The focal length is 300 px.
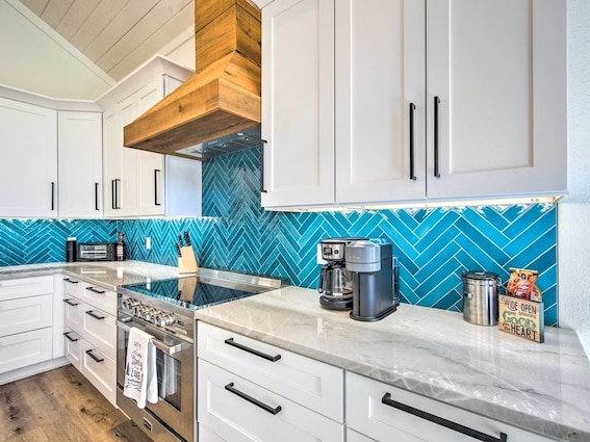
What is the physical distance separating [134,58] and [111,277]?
2123 millimetres

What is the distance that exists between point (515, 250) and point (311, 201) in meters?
0.82

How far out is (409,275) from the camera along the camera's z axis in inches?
56.6

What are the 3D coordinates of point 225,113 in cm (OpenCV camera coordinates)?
(-34, -52, 147)

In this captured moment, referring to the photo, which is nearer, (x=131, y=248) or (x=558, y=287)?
(x=558, y=287)

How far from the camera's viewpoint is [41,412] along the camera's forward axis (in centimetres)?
203

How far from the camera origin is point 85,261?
10.2ft

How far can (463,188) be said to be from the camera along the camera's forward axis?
3.26ft

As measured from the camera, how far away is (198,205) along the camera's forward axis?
2439 mm

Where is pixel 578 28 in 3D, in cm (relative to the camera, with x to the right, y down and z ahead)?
(100, -68, 110)

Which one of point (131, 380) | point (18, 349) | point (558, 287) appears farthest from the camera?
point (18, 349)

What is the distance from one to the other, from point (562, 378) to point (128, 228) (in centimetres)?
360

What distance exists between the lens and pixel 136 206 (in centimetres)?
244

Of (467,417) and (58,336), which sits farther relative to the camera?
(58,336)

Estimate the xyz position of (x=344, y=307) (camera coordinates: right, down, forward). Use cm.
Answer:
(21, 37, 132)

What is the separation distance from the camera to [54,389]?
2.32 metres

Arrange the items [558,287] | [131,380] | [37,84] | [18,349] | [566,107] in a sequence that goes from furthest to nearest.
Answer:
[37,84], [18,349], [131,380], [558,287], [566,107]

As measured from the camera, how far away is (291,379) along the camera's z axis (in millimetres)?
1011

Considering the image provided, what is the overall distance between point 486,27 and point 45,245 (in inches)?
150

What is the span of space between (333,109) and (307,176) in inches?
12.1

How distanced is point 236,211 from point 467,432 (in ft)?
5.87

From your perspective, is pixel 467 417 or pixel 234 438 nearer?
pixel 467 417

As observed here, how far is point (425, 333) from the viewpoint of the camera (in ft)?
3.49
